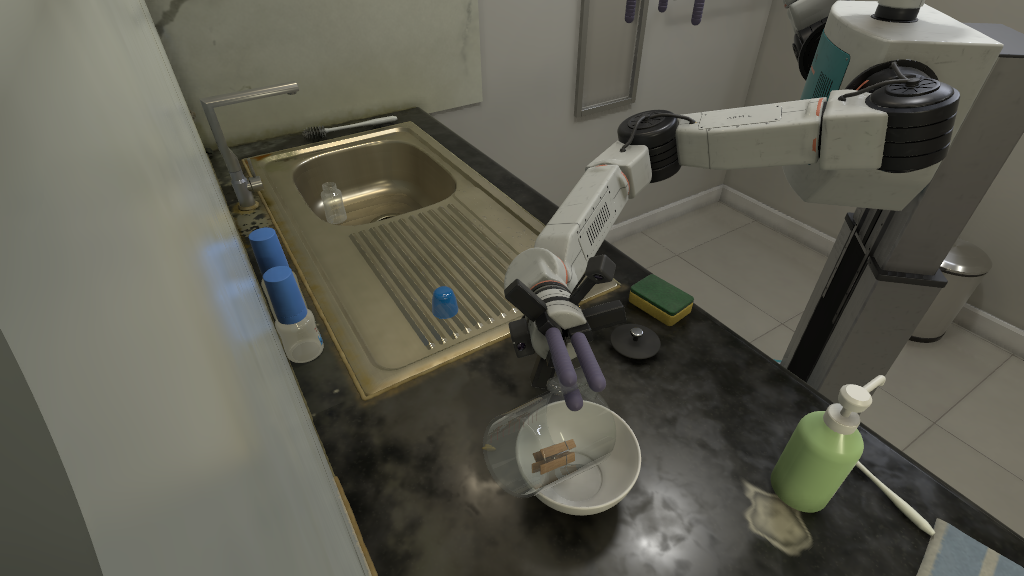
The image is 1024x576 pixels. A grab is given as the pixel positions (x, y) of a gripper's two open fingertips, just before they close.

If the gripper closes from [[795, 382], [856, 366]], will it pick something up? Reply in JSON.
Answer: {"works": false, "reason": "misses"}

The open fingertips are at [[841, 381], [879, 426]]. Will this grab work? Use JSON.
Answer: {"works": true}

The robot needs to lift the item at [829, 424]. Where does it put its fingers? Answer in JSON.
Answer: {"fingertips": [[815, 399], [876, 419]]}

